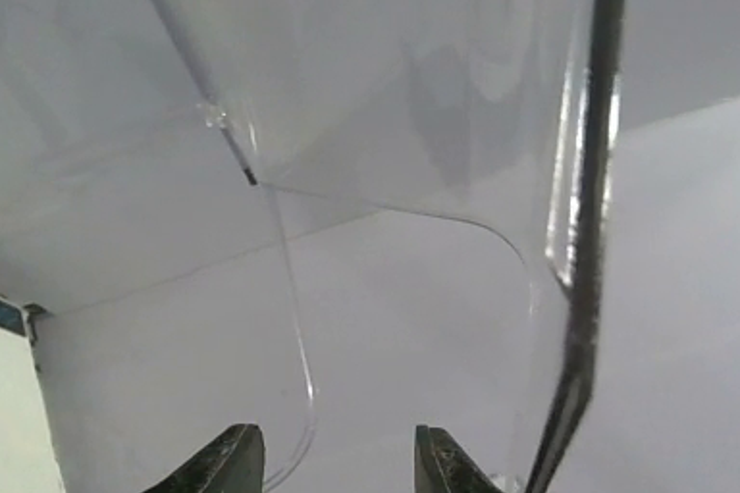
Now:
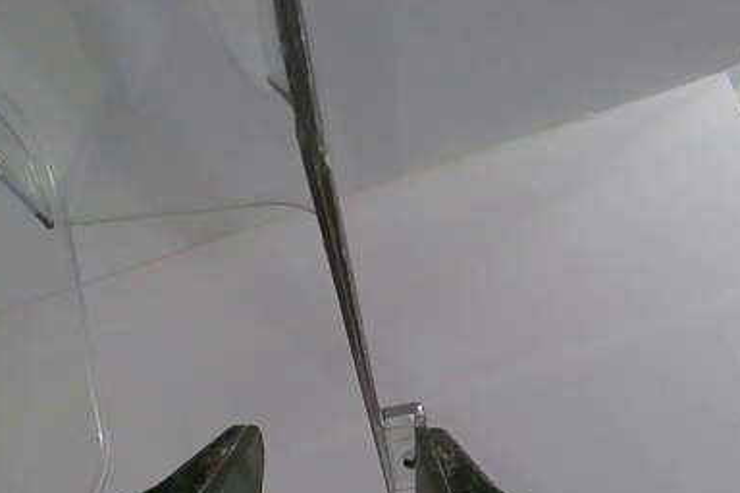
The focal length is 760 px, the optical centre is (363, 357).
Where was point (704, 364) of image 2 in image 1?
out of view
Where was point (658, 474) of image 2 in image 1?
out of view
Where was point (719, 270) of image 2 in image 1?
out of view
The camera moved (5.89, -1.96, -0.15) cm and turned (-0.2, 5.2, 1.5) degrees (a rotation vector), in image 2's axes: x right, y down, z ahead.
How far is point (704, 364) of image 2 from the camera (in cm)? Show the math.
In image 1: out of view, so can't triangulate
Depth: about 79.2 cm
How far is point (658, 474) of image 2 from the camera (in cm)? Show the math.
In image 1: out of view, so can't triangulate
Depth: about 77.6 cm
